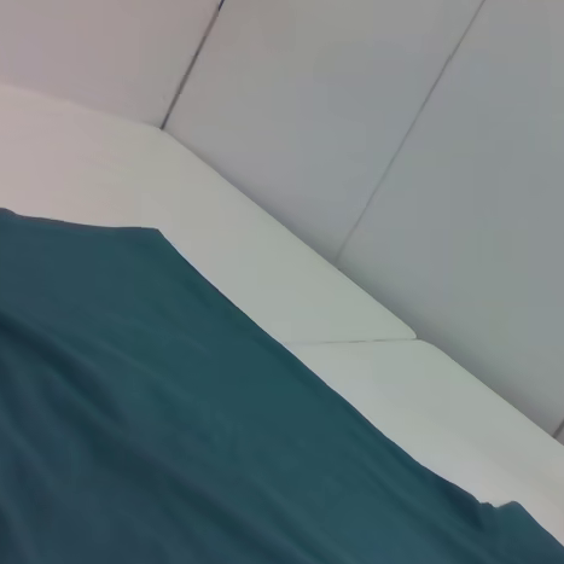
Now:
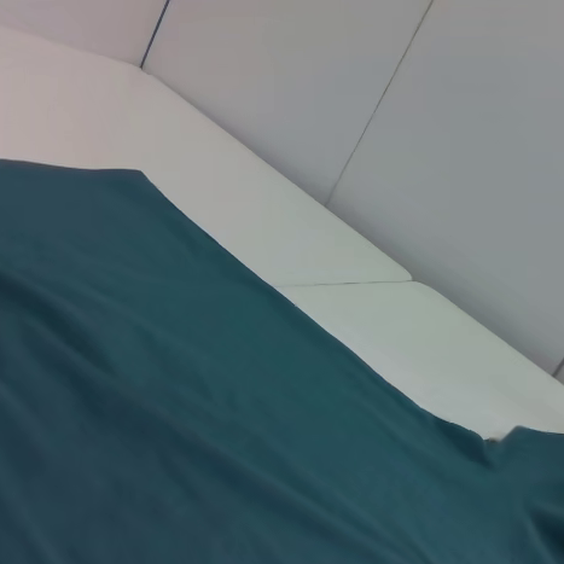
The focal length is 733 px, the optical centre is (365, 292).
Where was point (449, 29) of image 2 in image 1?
[456, 99]
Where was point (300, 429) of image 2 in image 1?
[300, 485]
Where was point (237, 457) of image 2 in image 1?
[237, 511]
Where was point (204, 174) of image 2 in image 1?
[217, 232]
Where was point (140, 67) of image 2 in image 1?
[161, 128]
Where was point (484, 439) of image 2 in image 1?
[480, 502]
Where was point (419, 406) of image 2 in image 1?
[420, 464]
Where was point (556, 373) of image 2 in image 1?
[557, 434]
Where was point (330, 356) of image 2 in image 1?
[332, 413]
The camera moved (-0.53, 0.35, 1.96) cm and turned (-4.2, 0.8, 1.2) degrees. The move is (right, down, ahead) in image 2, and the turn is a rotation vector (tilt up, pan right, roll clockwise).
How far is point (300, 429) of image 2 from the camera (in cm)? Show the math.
Same point in image 1: (300, 485)
Lens distortion: small
Corrected for the turn = (300, 485) rotated by (4.2, -0.8, -1.2) degrees = (294, 430)
Disparity in x = 294 - 300 = -6 px, too small to triangulate
Estimated depth ~ 47.0 cm
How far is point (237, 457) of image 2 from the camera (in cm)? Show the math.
Same point in image 1: (237, 511)
Lens distortion: small
Corrected for the turn = (237, 511) rotated by (4.2, -0.8, -1.2) degrees = (233, 457)
Disparity in x = 233 - 237 = -4 px, too small to triangulate
Estimated depth ~ 40.7 cm
